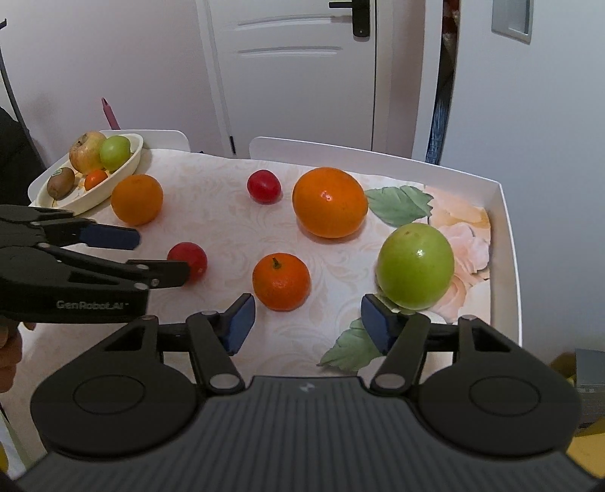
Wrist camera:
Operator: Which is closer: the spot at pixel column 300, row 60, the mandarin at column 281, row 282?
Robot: mandarin at column 281, row 282
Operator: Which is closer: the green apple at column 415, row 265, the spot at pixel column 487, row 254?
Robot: green apple at column 415, row 265
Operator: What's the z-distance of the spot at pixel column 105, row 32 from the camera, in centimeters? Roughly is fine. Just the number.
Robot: 60
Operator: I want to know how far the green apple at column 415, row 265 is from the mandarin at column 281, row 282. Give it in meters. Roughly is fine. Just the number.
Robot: 0.08
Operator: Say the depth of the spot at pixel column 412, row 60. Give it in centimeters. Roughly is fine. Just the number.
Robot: 83
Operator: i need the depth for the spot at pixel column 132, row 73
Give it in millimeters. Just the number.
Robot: 804
